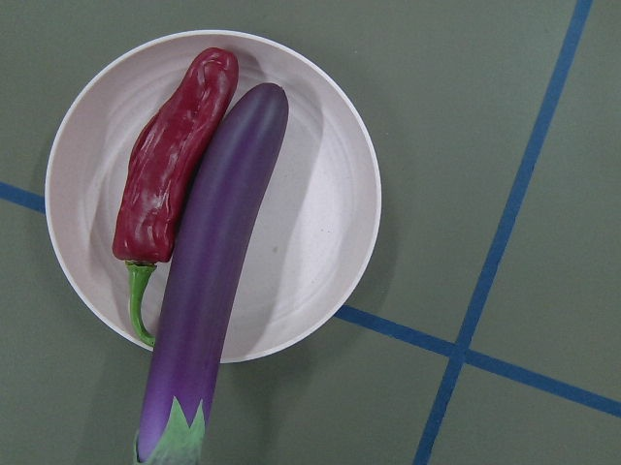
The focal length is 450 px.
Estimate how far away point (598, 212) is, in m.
0.305
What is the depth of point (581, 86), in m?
0.302
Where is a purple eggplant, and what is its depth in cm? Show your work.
Location: (234, 174)
Edge pixels: (170, 264), (238, 282)
Span in the image = sqrt((238 - 170)**2 + (282 - 264)**2) = 70 px
Physical span ~ 3.9 cm
Distance = focal length * physical span / span in the image = 450 * 3.9 / 70 = 25.1 cm
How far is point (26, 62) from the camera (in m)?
0.290
